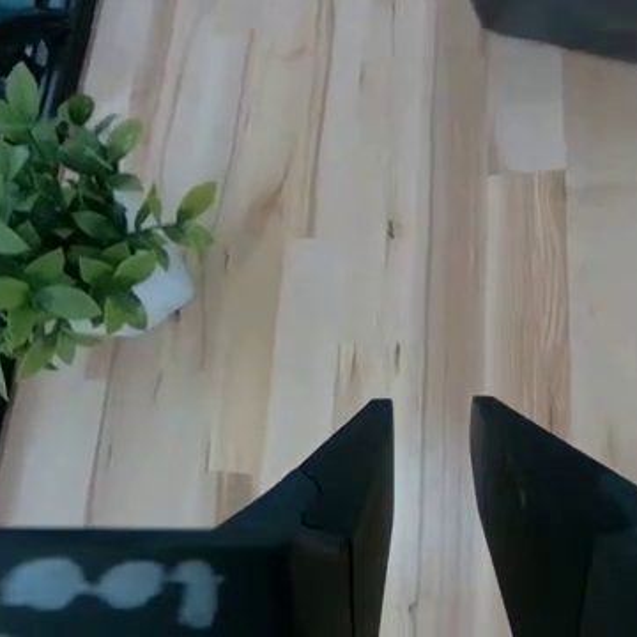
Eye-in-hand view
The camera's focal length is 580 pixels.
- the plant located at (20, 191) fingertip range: 26 cm
